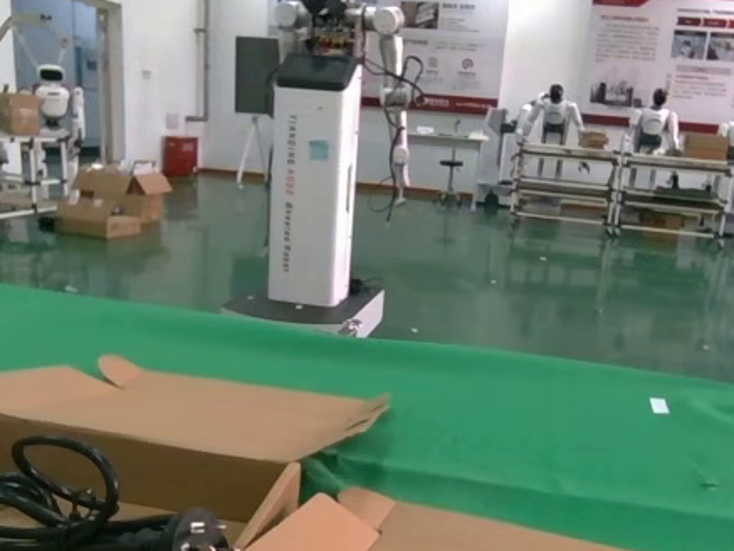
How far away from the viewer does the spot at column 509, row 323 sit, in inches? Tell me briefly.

In this image, the depth of the spot at column 509, row 323 is roughly 134.6 inches.

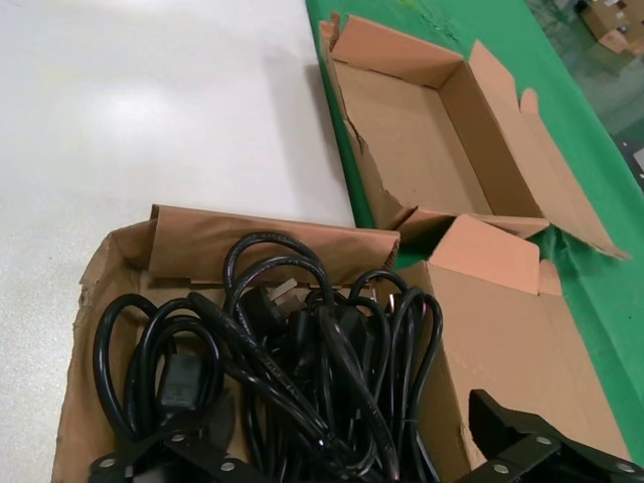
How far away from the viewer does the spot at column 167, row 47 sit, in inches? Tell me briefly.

In this image, the depth of the spot at column 167, row 47 is roughly 14.3 inches.

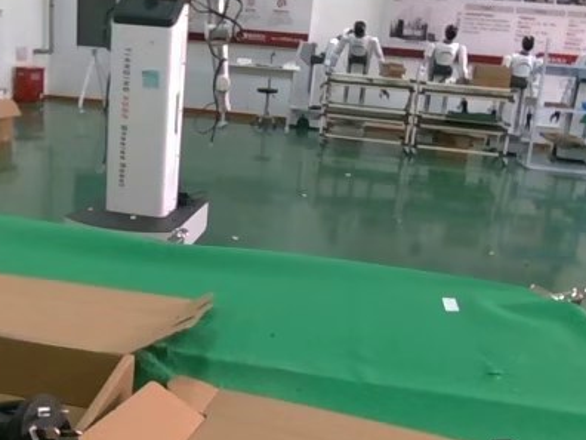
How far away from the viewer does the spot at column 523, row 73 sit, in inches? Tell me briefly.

In this image, the depth of the spot at column 523, row 73 is roughly 220.8 inches.

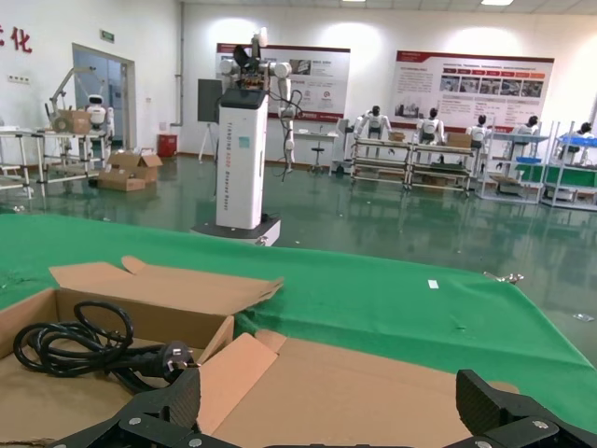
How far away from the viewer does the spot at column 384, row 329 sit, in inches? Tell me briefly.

In this image, the depth of the spot at column 384, row 329 is roughly 20.9 inches.

